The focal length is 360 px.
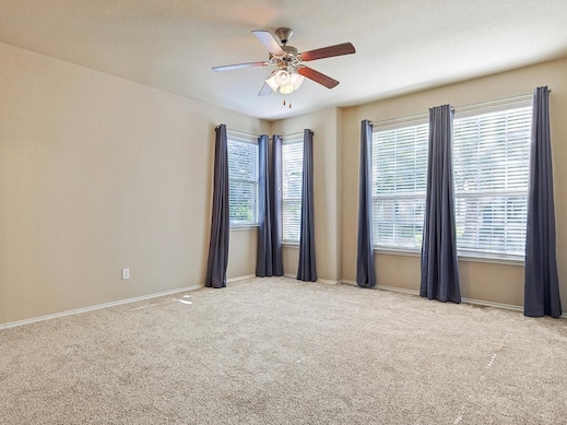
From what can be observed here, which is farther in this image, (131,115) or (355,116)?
(355,116)

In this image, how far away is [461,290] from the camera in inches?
177

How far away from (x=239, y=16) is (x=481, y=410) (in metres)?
3.09

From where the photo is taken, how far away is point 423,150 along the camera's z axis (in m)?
4.87

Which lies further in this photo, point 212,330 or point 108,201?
point 108,201

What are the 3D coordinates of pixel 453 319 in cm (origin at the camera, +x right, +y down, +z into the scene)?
(170, 108, 375)

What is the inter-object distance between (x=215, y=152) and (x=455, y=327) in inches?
144

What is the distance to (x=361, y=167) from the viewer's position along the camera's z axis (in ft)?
17.2

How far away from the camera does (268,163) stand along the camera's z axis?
5.98 meters

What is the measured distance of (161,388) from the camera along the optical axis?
2.15 metres

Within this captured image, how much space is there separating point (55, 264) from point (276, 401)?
111 inches

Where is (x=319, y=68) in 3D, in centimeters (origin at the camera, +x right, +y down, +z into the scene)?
(37, -153, 392)

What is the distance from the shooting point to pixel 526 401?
7.04 ft

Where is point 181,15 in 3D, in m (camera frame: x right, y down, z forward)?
(-0.80, -1.54, 2.83)

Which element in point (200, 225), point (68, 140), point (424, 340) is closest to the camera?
point (424, 340)

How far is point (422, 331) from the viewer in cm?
335

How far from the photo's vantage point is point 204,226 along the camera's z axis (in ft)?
16.8

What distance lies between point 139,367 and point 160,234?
234cm

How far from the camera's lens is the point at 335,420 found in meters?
1.88

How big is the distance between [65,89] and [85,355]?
2.69m

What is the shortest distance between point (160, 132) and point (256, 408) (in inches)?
142

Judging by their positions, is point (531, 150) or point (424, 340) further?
point (531, 150)

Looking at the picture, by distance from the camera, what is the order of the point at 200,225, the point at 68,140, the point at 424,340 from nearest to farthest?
1. the point at 424,340
2. the point at 68,140
3. the point at 200,225
